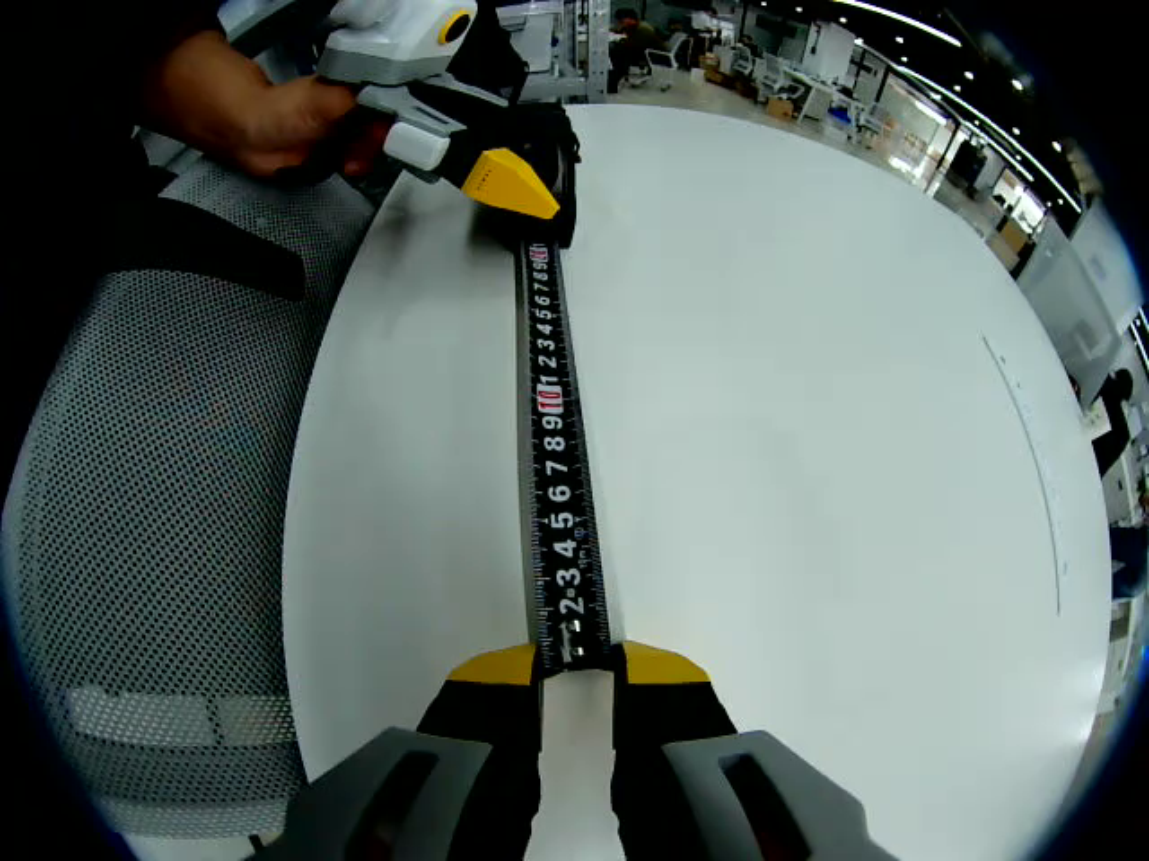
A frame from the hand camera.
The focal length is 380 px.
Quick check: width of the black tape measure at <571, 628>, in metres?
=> About 0.023 m
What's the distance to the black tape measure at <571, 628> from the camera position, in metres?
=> About 0.109 m
